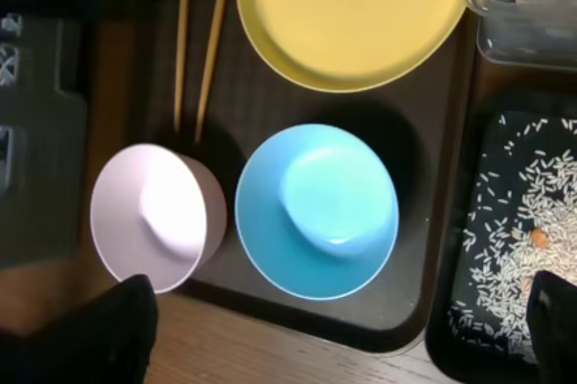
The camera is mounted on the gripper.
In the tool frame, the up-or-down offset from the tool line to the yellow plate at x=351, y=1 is 4.4 cm up.
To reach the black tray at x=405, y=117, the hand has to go right.
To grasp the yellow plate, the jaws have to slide right.
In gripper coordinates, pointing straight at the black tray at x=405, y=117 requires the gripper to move down.
